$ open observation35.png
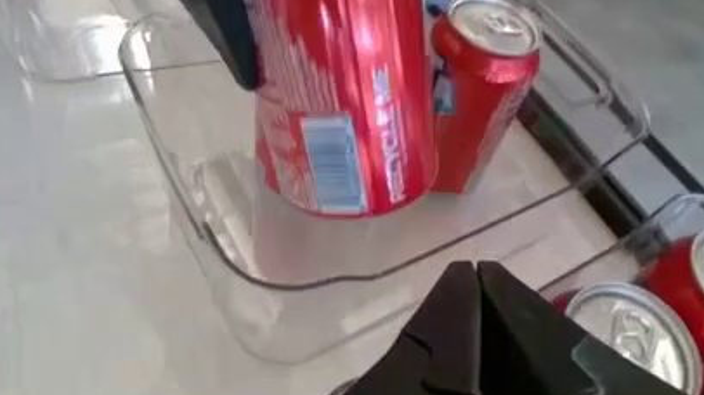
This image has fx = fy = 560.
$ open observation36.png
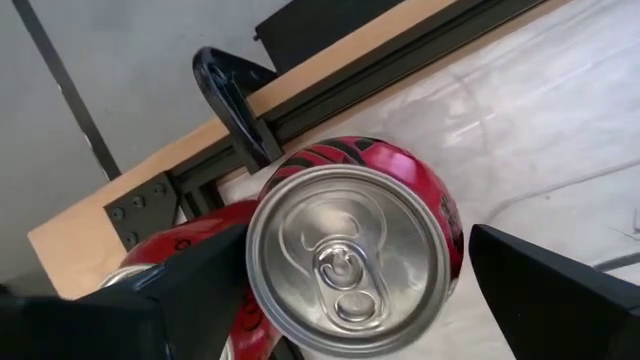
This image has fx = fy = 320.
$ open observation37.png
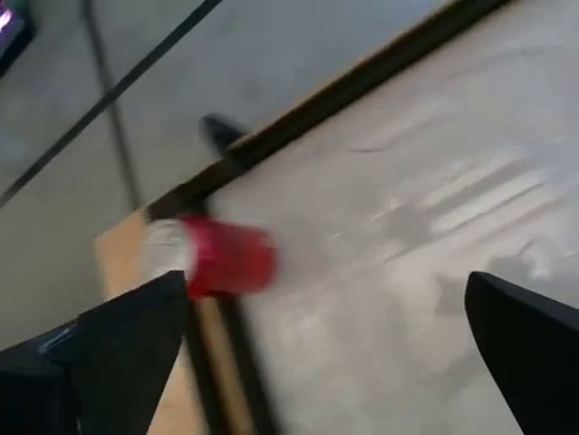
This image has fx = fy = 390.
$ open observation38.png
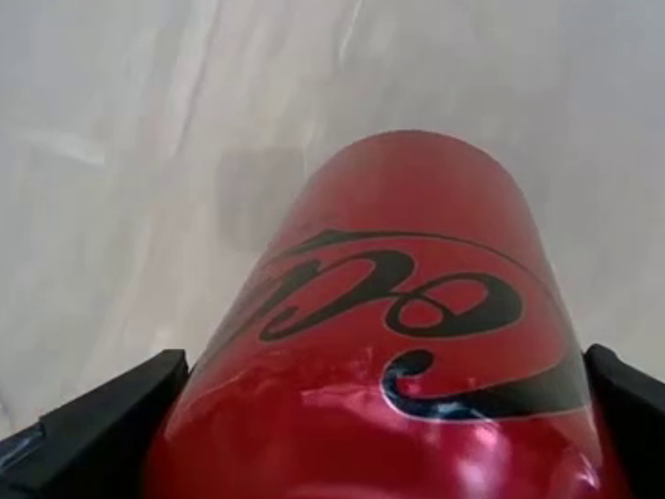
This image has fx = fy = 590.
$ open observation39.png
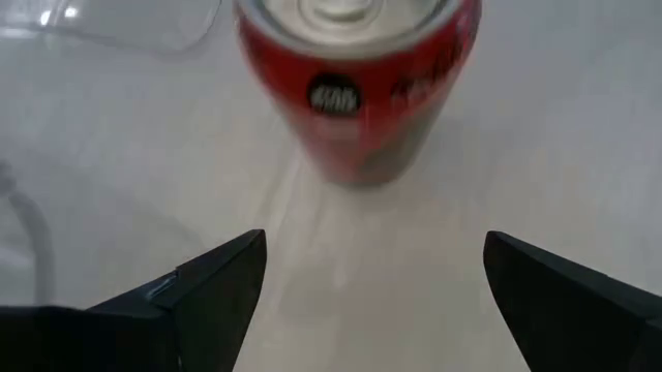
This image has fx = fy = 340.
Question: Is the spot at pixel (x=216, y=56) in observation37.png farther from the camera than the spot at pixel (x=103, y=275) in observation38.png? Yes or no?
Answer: Yes

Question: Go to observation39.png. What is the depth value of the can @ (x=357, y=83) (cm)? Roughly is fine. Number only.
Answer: 8

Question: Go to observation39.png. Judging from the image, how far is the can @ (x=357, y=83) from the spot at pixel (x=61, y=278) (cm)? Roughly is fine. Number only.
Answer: 21

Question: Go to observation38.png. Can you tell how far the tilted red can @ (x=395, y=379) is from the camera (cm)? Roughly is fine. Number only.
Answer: 6

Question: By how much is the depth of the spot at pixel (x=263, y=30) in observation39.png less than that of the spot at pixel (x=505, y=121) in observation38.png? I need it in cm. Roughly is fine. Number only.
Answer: 9

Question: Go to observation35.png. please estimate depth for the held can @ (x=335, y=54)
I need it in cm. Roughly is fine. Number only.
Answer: 19

